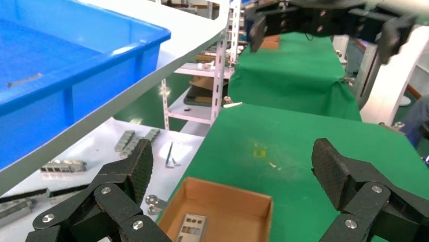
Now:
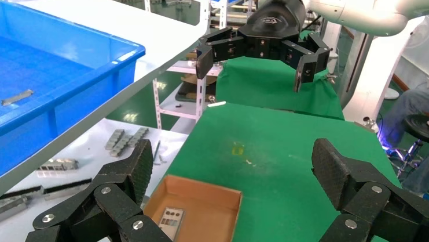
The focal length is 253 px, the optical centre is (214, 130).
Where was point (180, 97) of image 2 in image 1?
[189, 100]
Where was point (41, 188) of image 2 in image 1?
[47, 191]
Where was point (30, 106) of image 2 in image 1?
[43, 82]
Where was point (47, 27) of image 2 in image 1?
[61, 9]
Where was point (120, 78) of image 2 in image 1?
[143, 62]
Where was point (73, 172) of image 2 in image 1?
[81, 175]
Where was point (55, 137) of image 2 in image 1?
[71, 124]
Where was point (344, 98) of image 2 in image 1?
[358, 103]
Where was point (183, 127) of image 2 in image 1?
[192, 131]
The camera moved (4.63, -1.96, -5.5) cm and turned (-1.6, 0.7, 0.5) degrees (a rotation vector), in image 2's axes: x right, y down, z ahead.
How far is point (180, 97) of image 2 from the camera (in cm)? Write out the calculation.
Match in image 1: (189, 100)
Lens distortion: small
Corrected for the turn = (189, 100) rotated by (1.6, -0.7, -0.5) degrees = (185, 93)
Parallax in x = 185 − 180 = 5 px, too small to triangulate
Estimated depth ≈ 194.0 cm
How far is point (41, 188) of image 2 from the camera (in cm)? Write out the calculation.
Match in image 1: (47, 191)
Lens distortion: small
Corrected for the turn = (47, 191) rotated by (1.6, -0.7, -0.5) degrees = (44, 186)
Parallax in x = 44 − 41 = 3 px, too small to triangulate
Estimated depth ≈ 71.5 cm
